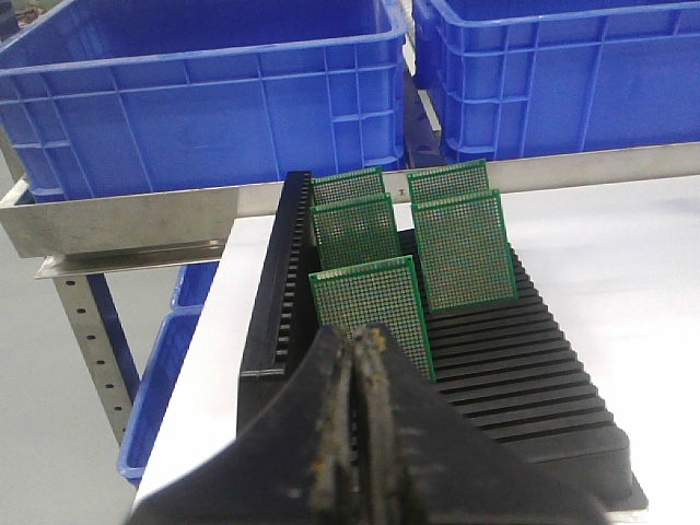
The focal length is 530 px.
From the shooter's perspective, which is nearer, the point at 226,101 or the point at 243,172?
the point at 226,101

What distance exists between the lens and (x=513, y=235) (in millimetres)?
510

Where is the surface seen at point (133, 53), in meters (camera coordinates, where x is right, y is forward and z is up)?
(-0.316, 0.789, 0.270)

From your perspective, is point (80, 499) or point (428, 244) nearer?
point (428, 244)

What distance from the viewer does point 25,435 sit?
4.383 ft

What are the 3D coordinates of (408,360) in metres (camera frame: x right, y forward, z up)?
(0.011, 0.103, -0.023)

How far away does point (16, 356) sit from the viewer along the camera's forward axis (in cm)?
162.1

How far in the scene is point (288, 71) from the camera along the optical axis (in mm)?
516

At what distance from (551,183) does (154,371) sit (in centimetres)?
69.8

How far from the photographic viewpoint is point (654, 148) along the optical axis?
0.581m

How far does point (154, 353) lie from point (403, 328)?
738 mm

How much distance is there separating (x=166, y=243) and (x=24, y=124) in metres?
0.181

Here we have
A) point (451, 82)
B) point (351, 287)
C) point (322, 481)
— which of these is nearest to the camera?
point (322, 481)

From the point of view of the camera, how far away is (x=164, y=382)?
936mm

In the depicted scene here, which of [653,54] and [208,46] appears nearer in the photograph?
[653,54]

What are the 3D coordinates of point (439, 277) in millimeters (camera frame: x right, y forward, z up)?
(60, 365, -27)

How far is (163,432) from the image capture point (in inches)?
13.09

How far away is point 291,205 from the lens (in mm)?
388

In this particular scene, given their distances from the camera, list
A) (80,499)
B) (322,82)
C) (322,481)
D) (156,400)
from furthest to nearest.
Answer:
(80,499)
(156,400)
(322,82)
(322,481)

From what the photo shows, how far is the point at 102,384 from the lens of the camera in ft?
2.842

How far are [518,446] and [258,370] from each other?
0.133m

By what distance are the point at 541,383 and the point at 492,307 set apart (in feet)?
0.239

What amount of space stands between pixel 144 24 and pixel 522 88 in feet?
1.770
